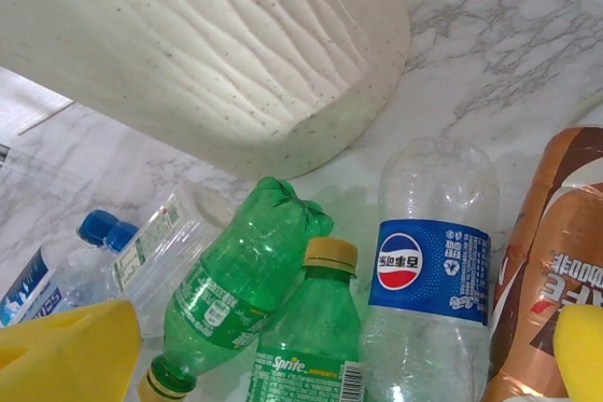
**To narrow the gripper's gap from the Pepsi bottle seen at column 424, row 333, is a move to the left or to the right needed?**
Right

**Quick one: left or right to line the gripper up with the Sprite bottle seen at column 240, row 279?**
Left

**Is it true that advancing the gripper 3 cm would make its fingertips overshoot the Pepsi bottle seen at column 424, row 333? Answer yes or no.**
No

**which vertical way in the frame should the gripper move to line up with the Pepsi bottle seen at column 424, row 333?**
Down

